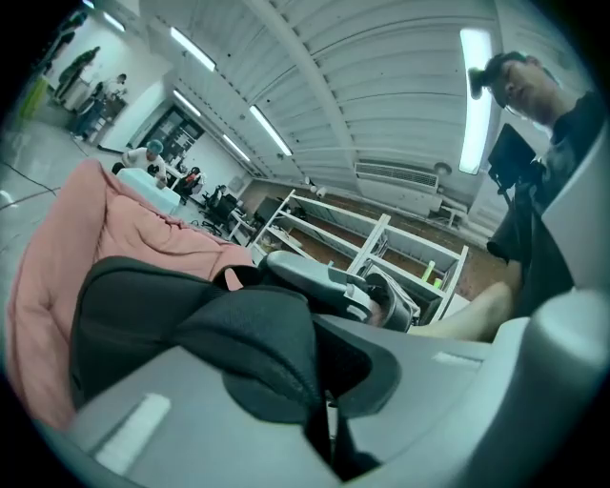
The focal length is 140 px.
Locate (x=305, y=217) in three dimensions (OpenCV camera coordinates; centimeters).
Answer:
(3.6, -52.9, 287.6)

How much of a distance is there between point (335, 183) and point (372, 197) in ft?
4.245

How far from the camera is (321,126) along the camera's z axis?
2084 millimetres

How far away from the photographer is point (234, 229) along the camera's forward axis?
3733 millimetres

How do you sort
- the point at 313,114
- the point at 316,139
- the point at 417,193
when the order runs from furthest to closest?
the point at 316,139 > the point at 313,114 > the point at 417,193

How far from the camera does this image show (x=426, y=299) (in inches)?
55.65

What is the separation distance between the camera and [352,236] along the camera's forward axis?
2.549 m

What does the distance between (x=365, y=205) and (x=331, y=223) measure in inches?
31.00

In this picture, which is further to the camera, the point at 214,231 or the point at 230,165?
the point at 230,165

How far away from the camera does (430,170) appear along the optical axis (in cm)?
149.3

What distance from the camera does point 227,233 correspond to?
169.49 inches

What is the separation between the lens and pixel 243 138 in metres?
4.068

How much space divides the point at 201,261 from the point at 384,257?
2.314 m

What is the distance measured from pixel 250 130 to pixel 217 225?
3.068 m

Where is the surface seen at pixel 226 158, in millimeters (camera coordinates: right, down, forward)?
(-3077, -3403, 4854)

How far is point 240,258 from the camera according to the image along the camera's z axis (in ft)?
1.622

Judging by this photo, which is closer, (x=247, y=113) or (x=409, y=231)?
(x=409, y=231)
